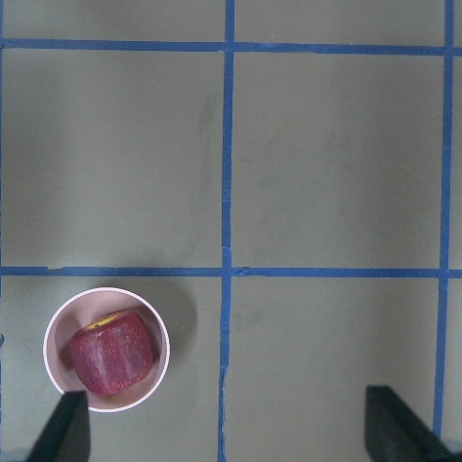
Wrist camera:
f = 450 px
How far sideways must you move the gripper to be aligned with the apple at x=111, y=349?
A: left by 9.0 cm B: right by 9.0 cm
A
